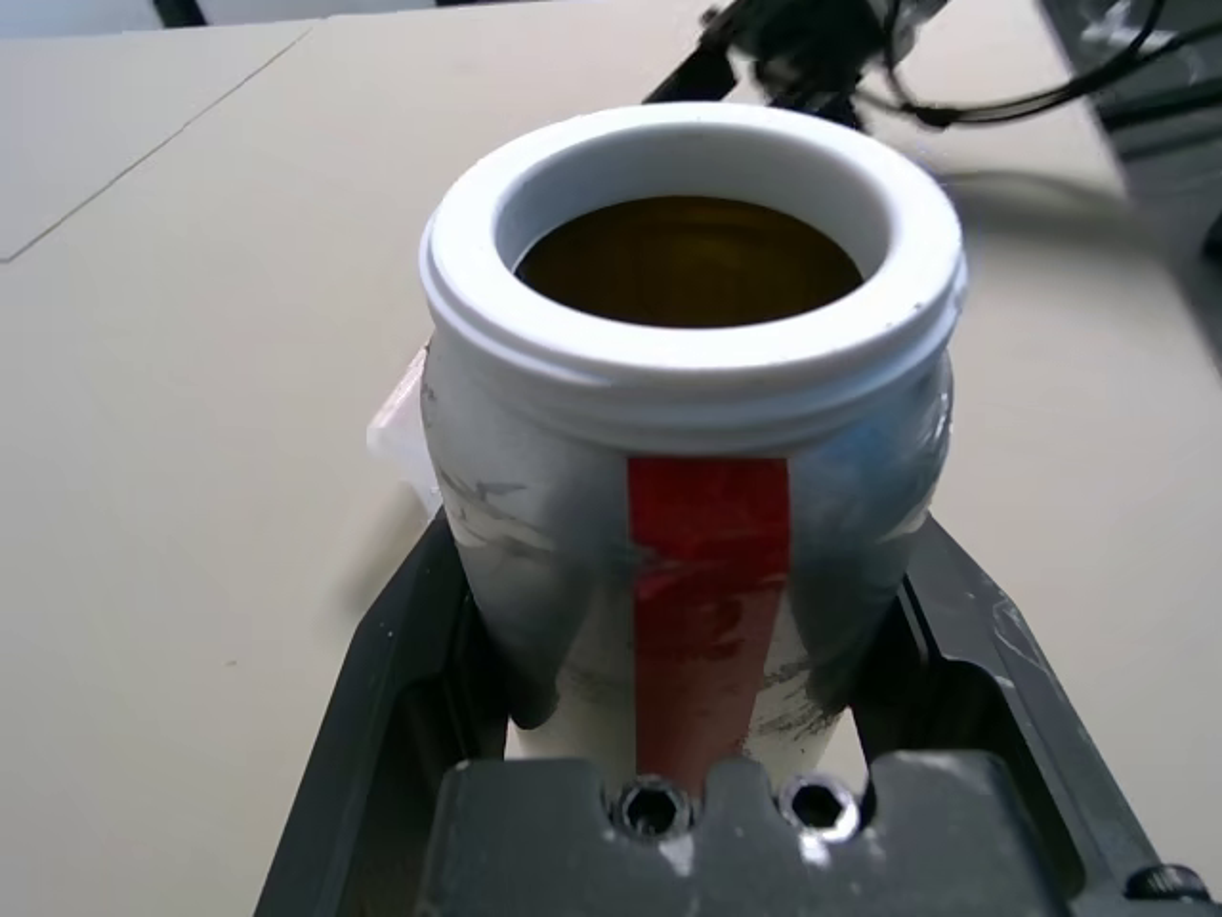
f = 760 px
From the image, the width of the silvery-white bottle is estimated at 49 mm.
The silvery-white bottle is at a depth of 64 mm.
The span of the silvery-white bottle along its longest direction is 77 mm.
